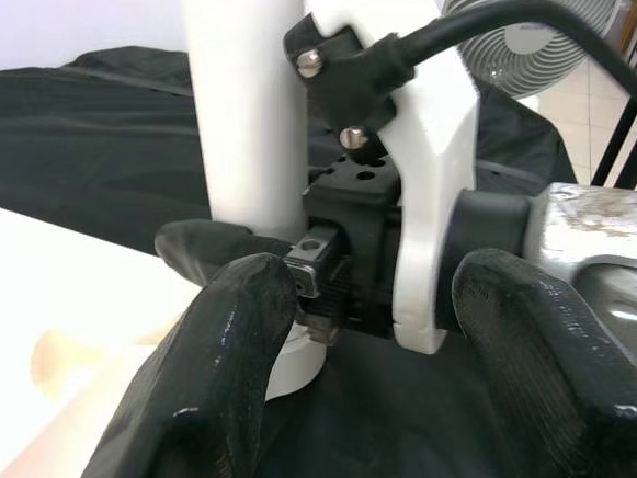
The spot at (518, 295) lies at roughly 7.4cm from the camera.
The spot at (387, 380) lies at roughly 21.9cm from the camera.
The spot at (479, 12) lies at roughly 9.3cm from the camera.
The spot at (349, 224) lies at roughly 13.4cm from the camera.
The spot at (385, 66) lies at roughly 9.7cm from the camera.
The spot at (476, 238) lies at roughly 11.9cm from the camera.
